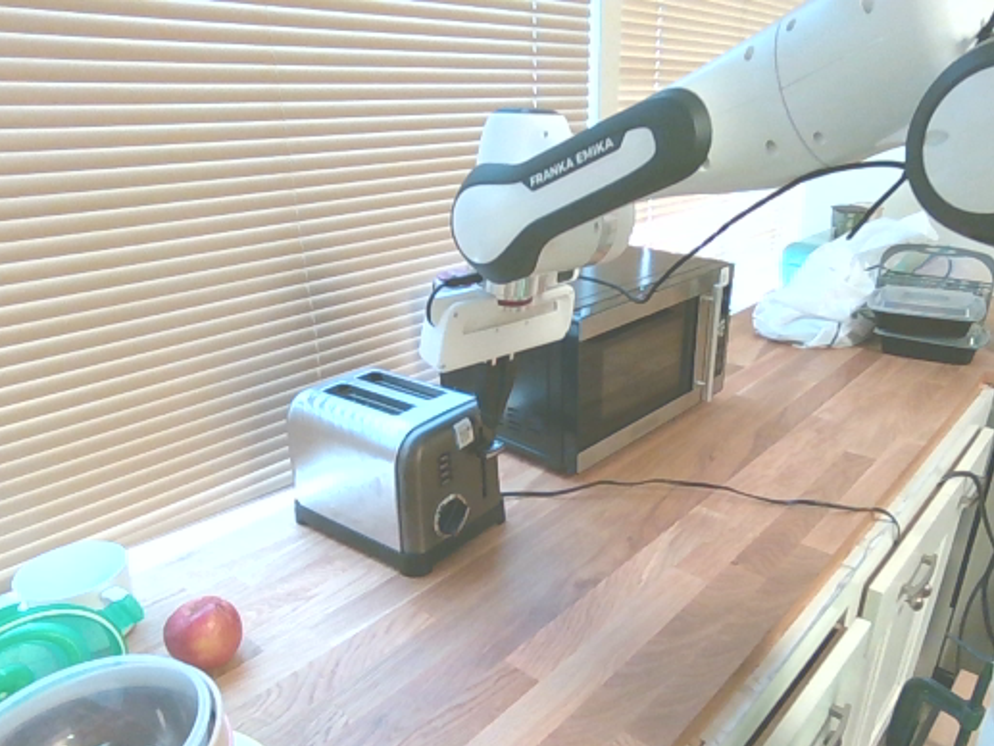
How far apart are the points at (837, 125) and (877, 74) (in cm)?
3.8
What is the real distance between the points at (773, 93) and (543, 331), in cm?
42.7
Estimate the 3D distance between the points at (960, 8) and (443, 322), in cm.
49.6
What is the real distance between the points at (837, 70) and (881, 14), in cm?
3.6
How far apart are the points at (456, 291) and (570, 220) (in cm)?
21.6
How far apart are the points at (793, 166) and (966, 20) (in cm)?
12.6
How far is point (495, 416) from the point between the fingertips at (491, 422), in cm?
1.9
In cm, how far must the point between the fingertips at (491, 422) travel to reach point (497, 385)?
5.8
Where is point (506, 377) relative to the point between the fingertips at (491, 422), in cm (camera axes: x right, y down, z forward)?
2.1, -4.9, -3.5
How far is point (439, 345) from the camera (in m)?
0.79
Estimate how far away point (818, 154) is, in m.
0.53
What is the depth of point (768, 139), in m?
0.52
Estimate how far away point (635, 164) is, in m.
0.55
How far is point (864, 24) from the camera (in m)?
0.46
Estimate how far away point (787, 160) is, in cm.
53.1
